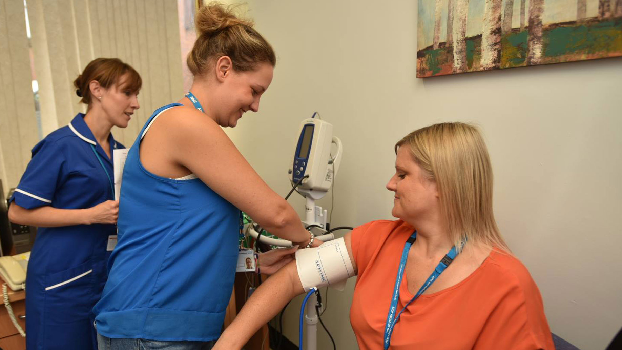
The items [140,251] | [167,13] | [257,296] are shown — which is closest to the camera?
[140,251]

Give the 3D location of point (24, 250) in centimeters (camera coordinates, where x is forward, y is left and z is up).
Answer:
(208, 163, -43)

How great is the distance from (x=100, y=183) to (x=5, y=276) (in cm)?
70

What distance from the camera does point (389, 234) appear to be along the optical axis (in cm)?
115

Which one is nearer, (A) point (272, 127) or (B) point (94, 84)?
(B) point (94, 84)

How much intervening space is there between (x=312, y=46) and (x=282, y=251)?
48.3 inches

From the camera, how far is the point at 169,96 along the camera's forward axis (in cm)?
300

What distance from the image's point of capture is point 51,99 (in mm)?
2540

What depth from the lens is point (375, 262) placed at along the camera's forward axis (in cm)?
112

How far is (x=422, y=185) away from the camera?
3.30 ft

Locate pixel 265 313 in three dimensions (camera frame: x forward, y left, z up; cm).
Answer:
(108, 13, -41)

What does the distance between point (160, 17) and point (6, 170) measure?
153 centimetres

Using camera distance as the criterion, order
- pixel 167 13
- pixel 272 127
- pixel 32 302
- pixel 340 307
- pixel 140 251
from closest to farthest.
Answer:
pixel 140 251 < pixel 32 302 < pixel 340 307 < pixel 272 127 < pixel 167 13

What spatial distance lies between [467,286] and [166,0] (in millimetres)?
3016

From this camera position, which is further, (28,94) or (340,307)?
(28,94)

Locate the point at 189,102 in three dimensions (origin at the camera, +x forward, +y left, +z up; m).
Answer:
(0.98, 0.33, 0.19)

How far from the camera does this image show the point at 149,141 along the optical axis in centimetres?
91

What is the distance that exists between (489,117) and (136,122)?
2559mm

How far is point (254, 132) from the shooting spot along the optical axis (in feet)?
8.40

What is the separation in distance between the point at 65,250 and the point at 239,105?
100 centimetres

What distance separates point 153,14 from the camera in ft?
9.36

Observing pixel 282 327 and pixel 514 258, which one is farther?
pixel 282 327

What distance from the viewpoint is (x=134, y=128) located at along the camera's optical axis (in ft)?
9.43
